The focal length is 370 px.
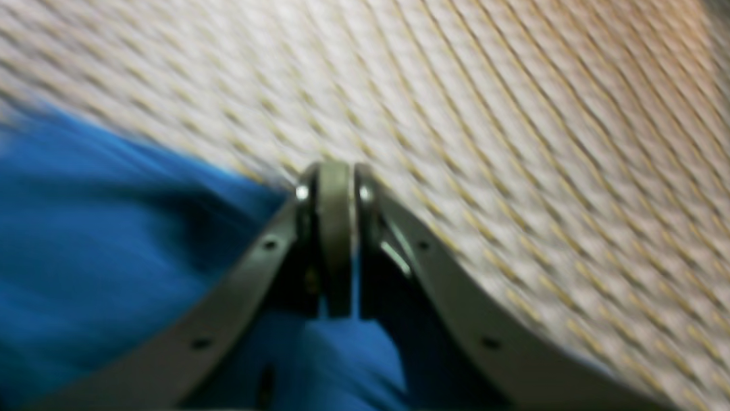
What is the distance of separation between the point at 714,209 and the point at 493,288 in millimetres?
211

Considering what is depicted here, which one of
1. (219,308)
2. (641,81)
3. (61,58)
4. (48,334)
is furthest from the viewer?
(641,81)

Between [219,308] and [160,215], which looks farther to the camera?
[160,215]

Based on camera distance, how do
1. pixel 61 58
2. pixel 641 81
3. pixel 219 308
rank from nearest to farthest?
pixel 219 308 < pixel 61 58 < pixel 641 81

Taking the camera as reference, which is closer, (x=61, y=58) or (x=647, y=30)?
(x=61, y=58)

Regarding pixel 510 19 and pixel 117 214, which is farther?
pixel 510 19

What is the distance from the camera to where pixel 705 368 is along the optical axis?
0.24 metres

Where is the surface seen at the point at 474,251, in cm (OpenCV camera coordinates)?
(7.2, 3.1, 24.9)

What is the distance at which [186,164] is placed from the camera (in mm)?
241

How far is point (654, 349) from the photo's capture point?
0.24 meters

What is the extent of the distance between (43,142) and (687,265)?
0.45 m

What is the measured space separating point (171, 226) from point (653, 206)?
34.9 centimetres

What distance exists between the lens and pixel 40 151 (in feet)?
0.74

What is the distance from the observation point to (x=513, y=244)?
257 millimetres

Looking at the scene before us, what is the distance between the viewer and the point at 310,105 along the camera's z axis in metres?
0.28

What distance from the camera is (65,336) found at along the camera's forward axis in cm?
18.7

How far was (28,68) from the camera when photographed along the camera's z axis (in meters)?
0.25

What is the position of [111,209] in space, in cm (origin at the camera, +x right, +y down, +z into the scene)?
(-15.6, 0.2, 22.0)

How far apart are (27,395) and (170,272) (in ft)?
0.29

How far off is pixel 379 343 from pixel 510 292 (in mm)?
93

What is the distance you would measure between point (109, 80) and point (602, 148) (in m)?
0.39

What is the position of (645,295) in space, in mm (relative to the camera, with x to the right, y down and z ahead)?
(189, 61, 255)

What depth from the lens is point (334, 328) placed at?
0.20m
